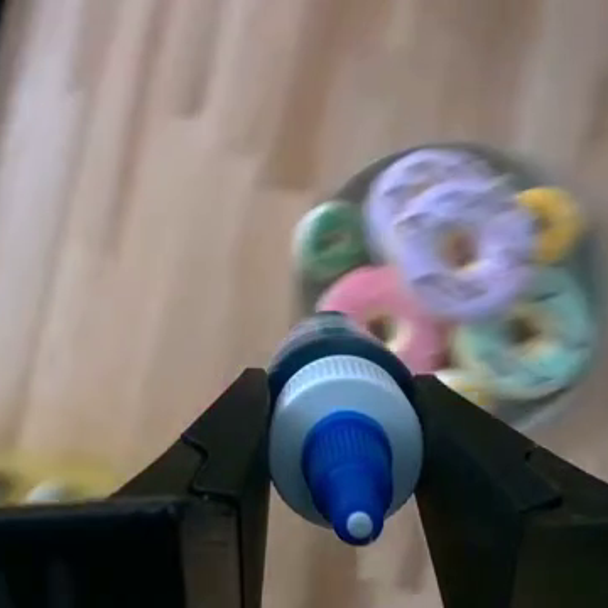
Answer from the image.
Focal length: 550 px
[INFO] the blue cap seen at column 345, row 453 measured width: 1.2 cm
[INFO] longest side of the blue cap seen at column 345, row 453: 1.9 cm
[INFO] sensor-to-blue cap seen at column 345, row 453 distance: 7.9 cm
